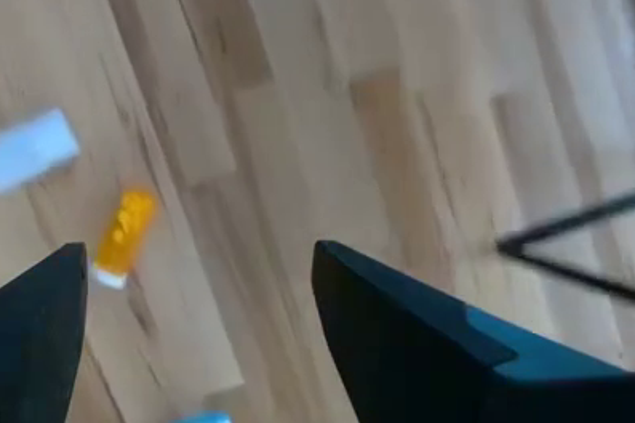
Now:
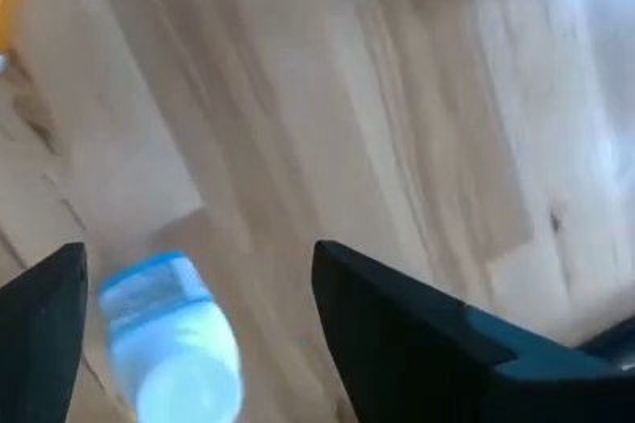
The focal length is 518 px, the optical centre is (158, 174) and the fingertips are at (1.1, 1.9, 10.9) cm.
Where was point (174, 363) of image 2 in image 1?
out of view
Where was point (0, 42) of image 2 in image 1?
[126, 266]
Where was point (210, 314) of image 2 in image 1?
out of view
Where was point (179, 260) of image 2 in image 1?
[222, 422]
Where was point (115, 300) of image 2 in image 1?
out of view
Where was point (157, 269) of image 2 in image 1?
out of view
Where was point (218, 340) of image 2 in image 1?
out of view
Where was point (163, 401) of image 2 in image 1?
out of view
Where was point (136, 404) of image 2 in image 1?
out of view
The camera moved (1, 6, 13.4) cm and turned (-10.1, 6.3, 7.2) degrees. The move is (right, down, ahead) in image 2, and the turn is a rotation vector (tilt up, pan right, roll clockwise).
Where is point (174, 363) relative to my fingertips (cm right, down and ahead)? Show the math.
Same point in image 1: out of view, so can't triangulate
Depth by eye: about 17.7 cm
Right of the camera = (x - centre x) * depth / focal length = (174 - 158) * 17.7 / 518 = 0.5 cm
Down from the camera = (y - centre y) * depth / focal length = (363 - 174) * 17.7 / 518 = 6.5 cm
Offset = (right, down, depth) - fingertips = (0.5, 6.5, 17.7) - (1.1, 1.9, 10.9) = (-0.6, 4.6, 6.8) cm
Is that point where the fingertips would close? no
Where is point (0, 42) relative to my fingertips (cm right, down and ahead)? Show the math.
Same point in image 1: (126, 266)
Lens distortion: small
With the camera's turn undone = (126, 266) rotated by (10.1, -6.3, -7.2) degrees = (75, 181)
Disparity in y = 181 - 42 = 139 px
Pixels from centre = 181 - 174 = 7 px
Depth = (focal length * move down - pixels from centre * move ahead) / disparity = (518 * 6 - 7 * 13.4) / 139 = (3108 - 93.8) / 139 = 3014.2 / 139 = 21.7 cm
Right of the camera = (x - centre x) * depth / focal length = (0 - 158) * 21.7 / 518 = -6.6 cm
Down from the camera = (y - centre y) * depth / focal length = (42 - 174) * 21.7 / 518 = -5.5 cm
Offset = (right, down, depth) - fingertips = (-6.6, -5.5, 21.7) - (1.1, 1.9, 10.9) = (-7.7, -7.4, 10.8) cm
Is that point where the fingertips would close? no
